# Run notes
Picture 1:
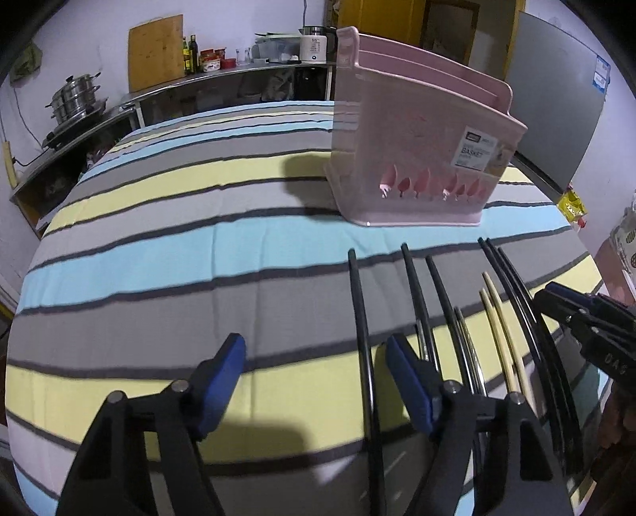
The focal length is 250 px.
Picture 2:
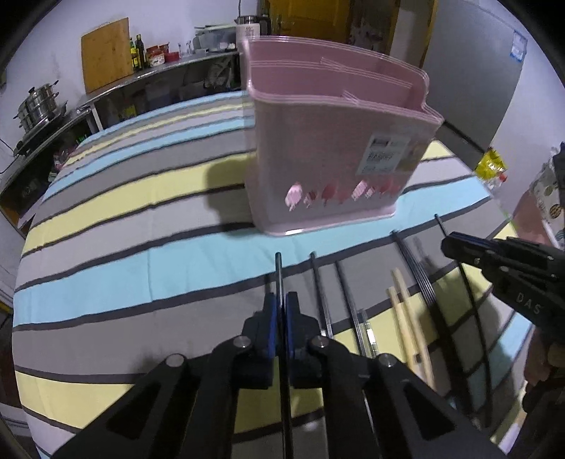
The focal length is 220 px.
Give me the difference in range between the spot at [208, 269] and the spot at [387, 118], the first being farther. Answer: 5.0cm
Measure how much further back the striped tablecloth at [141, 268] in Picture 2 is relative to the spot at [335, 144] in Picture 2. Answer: 3.1cm
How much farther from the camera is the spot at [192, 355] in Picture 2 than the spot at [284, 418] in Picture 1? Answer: 2.3cm
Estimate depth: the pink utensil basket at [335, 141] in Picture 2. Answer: 11.6cm
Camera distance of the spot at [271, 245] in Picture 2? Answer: 17.0cm
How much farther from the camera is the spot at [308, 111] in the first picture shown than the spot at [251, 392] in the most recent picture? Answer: 25.5cm
